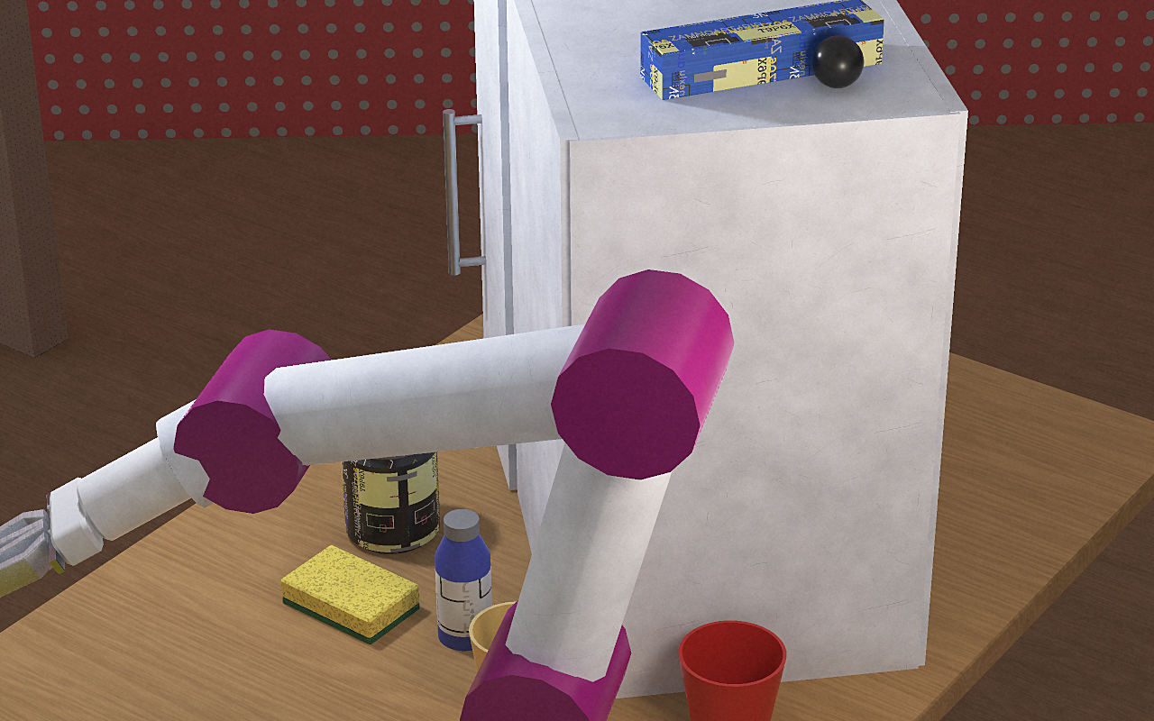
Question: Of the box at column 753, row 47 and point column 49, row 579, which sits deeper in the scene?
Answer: point column 49, row 579

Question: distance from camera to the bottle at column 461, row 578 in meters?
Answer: 2.19

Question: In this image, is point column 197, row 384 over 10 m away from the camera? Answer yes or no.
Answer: no

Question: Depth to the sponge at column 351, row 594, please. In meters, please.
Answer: 2.26

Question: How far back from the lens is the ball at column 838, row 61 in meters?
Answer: 1.95

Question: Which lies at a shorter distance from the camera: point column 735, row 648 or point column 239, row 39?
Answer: point column 735, row 648

